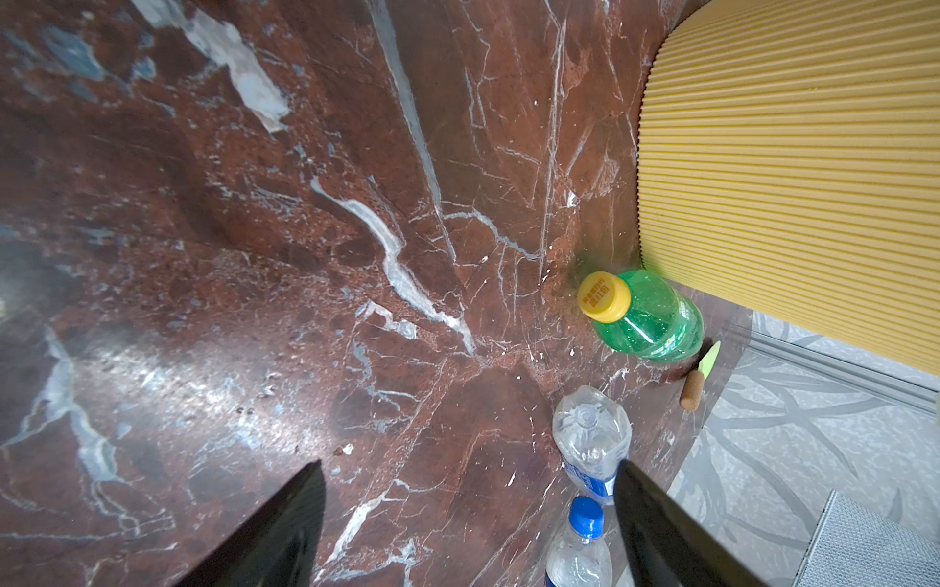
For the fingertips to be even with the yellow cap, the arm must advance 12.9 cm.
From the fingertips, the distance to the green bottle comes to 19.2 cm.
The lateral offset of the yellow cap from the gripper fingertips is 8.9 cm right.
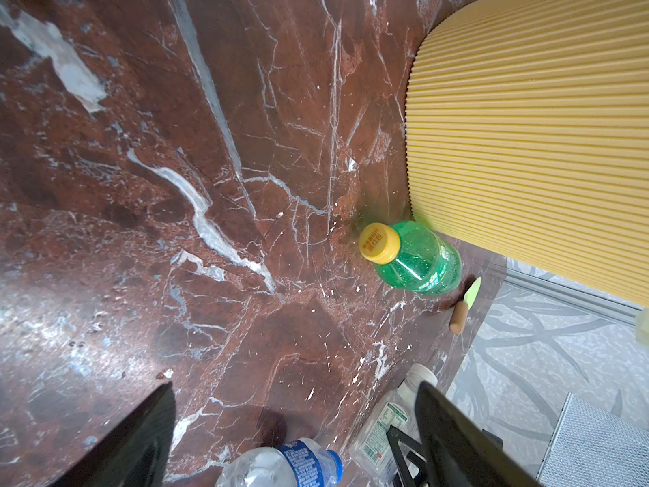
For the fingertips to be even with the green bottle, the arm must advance 14.1 cm.
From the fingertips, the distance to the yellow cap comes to 15.2 cm.
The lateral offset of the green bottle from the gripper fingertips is 10.7 cm right.
